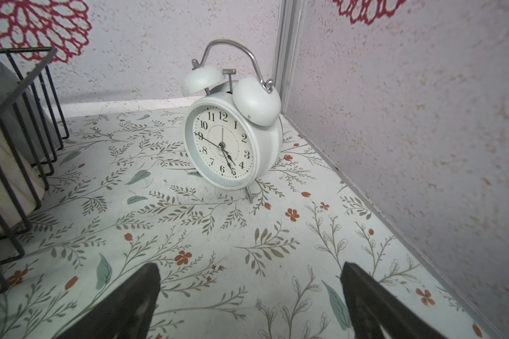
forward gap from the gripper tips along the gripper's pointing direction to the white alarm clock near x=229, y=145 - 14.0 cm
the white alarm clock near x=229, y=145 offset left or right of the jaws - 2.6 cm to the left
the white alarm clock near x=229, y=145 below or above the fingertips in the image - above
